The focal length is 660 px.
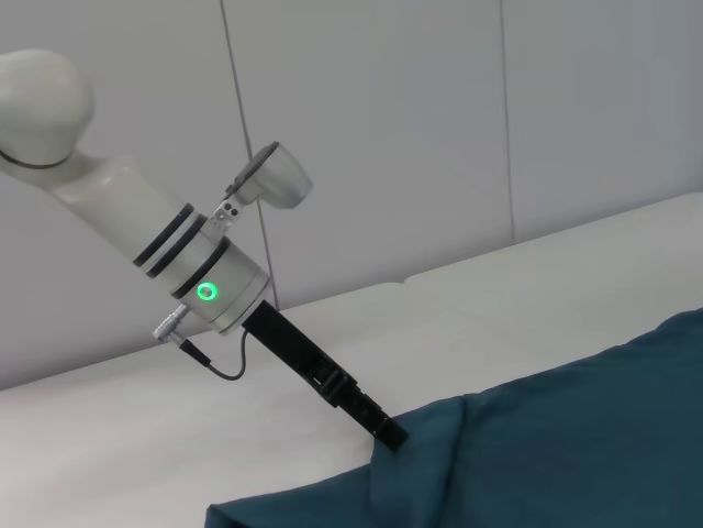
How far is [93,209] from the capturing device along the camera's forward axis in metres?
0.45

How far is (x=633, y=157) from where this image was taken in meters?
1.07

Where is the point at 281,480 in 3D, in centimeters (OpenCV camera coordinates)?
(-6.0, 16.8, 52.3)

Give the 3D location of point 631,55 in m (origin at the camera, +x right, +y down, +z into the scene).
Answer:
(0.407, -0.314, 1.003)

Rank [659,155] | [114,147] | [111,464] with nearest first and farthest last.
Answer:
[111,464], [114,147], [659,155]

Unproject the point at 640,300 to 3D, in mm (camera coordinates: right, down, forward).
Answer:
(319, 40, 757)

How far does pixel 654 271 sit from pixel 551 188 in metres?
0.23

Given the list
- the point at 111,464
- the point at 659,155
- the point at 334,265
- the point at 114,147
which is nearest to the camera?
the point at 111,464

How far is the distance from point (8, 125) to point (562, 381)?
48.4 centimetres

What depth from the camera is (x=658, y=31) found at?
39.84 inches

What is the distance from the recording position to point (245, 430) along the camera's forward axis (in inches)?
23.74

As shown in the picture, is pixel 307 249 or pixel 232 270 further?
pixel 307 249

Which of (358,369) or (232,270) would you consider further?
(358,369)

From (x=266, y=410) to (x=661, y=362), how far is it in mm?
369

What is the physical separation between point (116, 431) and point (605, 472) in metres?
0.43

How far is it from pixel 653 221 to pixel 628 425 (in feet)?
1.94

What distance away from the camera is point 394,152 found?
2.902ft

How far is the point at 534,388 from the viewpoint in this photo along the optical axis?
0.60 metres

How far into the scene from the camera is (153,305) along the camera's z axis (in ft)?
2.68

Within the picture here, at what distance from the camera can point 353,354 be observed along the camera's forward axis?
723 millimetres

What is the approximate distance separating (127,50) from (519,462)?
569 mm

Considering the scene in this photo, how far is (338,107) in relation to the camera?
83.4 centimetres

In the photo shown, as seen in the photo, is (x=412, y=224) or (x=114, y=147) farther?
(x=412, y=224)
